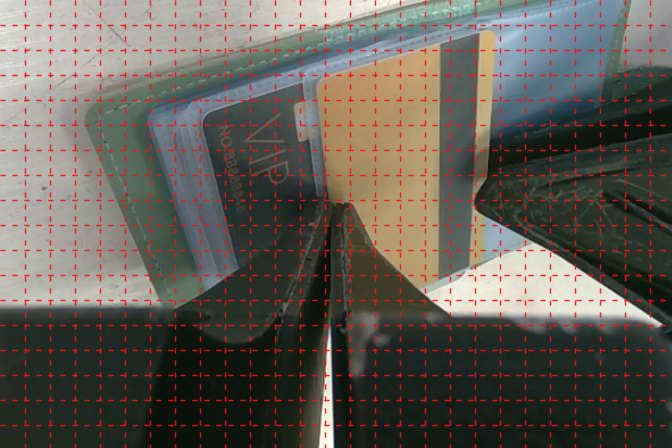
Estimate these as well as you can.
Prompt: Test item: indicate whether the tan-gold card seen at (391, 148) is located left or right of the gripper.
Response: My answer: right.

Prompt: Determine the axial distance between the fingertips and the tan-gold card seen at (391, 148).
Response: About 0.016m.

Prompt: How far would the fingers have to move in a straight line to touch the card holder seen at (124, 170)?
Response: The gap is 0.053m.

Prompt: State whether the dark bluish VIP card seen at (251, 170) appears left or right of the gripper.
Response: Left.

